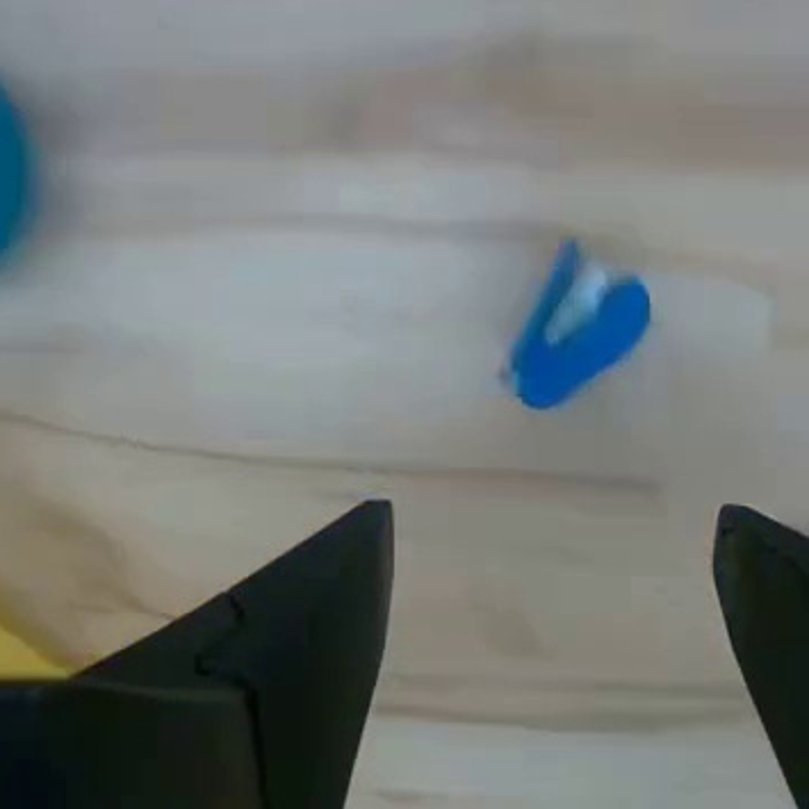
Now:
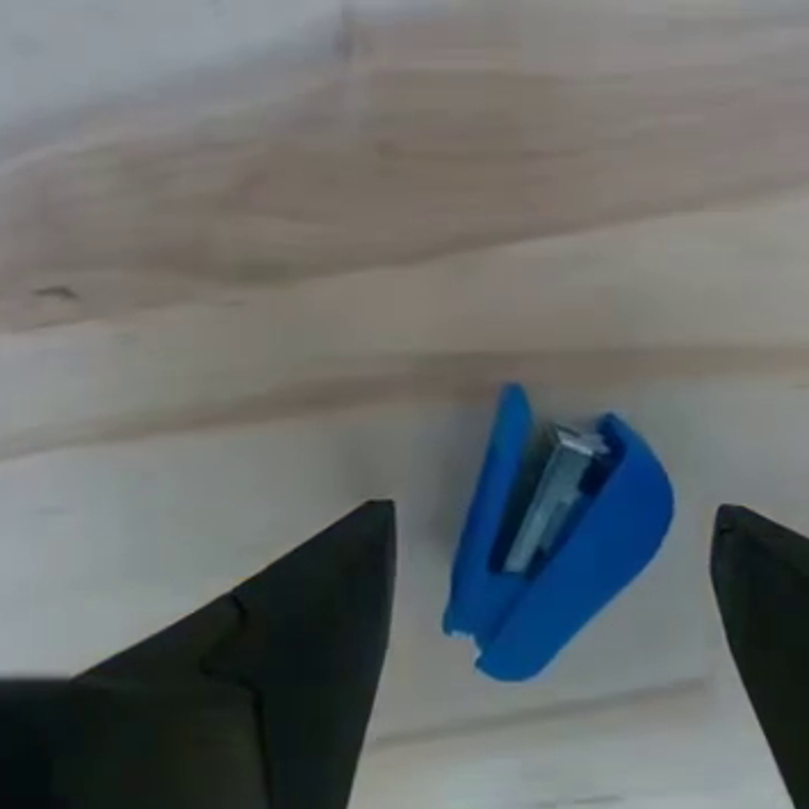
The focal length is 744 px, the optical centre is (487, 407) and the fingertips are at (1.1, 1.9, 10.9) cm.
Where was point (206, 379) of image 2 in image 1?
[405, 202]
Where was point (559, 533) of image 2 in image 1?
[580, 321]
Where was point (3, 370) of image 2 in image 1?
[300, 173]
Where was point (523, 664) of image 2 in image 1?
[545, 398]
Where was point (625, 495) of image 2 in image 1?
[619, 307]
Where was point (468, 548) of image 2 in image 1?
[527, 326]
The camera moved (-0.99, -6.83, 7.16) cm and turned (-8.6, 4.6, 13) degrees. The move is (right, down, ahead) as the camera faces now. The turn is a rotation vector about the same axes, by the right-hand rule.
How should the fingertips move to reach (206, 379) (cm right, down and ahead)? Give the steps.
Same point in image 1: (405, 202)
Lens distortion: small
Without the rotation = (405, 202) rotated by (8.6, -4.6, -13) degrees = (278, 105)
Shift in y = 105 − 379 = -274 px
Pixels from centre = 105 − 407 = -302 px
Depth = (focal length × move down − pixels from centre × move ahead) / shift = (744 × (-6.83) − (-302) × 7.16) / (-274) = (-5081.52 − (-2162.32)) / (-274) = -2919.2 / (-274) = 10.7 cm
Right of the camera = (x − centre x) × depth / focal length = (206 − 487) × 10.7 / 744 = -4.0 cm
Down from the camera = (y − centre y) × depth / focal length = (379 − 407) × 10.7 / 744 = -0.4 cm
From the fingertips = (right, down, depth) − fingertips = (-4.0, -0.4, 10.7) − (1.1, 1.9, 10.9) = (-5.1, -2.3, -0.2) cm
Between the fingers? no
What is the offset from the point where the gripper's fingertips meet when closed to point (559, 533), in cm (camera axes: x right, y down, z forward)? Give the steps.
Same point in image 1: (580, 321)
Lens distortion: small
Without the rotation = (580, 321) rotated by (8.6, -4.6, -13) degrees = (487, 194)
Shift in y = 194 − 533 = -339 px
Pixels from centre = 194 − 407 = -213 px
Depth = (focal length × move down − pixels from centre × move ahead) / shift = (744 × (-6.83) − (-213) × 7.16) / (-339) = (-5081.52 − (-1525.08)) / (-339) = -3556.44 / (-339) = 10.5 cm
Right of the camera = (x − centre x) × depth / focal length = (559 − 487) × 10.5 / 744 = 1.0 cm
Down from the camera = (y − centre y) × depth / focal length = (533 − 407) × 10.5 / 744 = 1.8 cm
From the fingertips = (right, down, depth) − fingertips = (1.0, 1.8, 10.5) − (1.1, 1.9, 10.9) = (-0.1, -0.1, -0.4) cm
Between the fingers? yes
